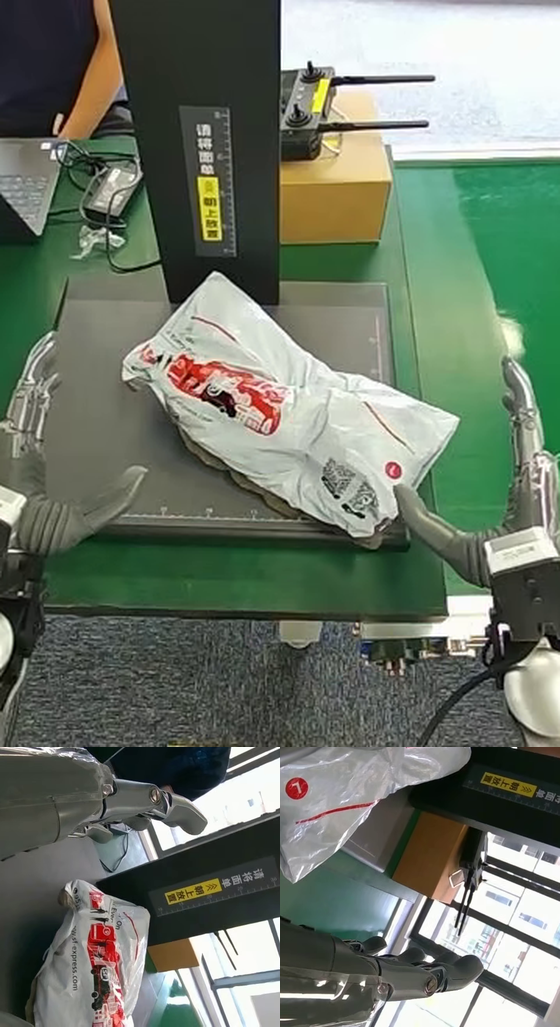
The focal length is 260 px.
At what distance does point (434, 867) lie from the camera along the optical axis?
619 millimetres

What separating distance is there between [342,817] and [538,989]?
2.905 metres

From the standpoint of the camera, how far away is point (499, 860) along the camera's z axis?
3.028m

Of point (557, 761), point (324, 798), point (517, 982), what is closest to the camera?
point (324, 798)

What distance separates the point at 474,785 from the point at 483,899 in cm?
262.7

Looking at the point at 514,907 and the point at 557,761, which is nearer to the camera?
the point at 557,761

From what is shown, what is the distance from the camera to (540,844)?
0.428m

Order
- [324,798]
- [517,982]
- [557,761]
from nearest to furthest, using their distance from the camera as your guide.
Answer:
[324,798] < [557,761] < [517,982]

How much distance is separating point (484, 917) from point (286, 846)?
9.319 feet

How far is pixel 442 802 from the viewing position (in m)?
0.483

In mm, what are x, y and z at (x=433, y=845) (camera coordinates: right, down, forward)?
(32, -101, 620)

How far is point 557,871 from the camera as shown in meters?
2.824

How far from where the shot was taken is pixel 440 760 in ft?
1.217

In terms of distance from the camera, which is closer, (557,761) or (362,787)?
(362,787)

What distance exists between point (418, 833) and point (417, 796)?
0.137 m

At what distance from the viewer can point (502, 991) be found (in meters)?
2.663

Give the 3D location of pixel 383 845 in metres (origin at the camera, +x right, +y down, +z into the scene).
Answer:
(-0.071, -0.081, 0.495)

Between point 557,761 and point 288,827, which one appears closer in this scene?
point 288,827

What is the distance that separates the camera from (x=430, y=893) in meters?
0.624

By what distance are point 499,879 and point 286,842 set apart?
2.928 m

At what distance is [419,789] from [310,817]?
29.6 centimetres

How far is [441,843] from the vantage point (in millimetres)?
615

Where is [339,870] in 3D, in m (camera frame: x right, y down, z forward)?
(-0.143, -0.030, 0.451)
